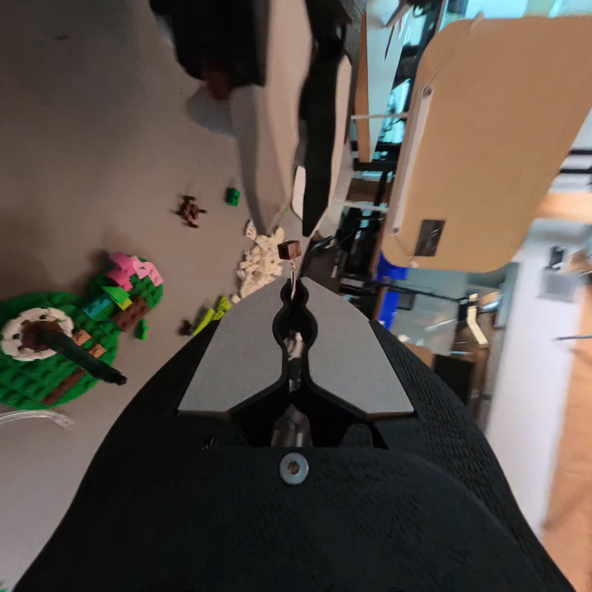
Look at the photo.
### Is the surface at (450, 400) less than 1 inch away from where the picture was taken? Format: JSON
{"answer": false}

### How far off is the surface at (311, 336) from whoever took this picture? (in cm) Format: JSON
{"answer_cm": 9.0}

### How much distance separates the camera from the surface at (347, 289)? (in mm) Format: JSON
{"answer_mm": 2097}

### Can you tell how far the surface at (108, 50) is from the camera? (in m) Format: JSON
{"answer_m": 0.146}

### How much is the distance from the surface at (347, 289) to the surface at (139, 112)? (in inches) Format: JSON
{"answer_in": 78.9}

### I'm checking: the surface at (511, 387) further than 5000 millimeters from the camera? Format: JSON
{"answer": false}

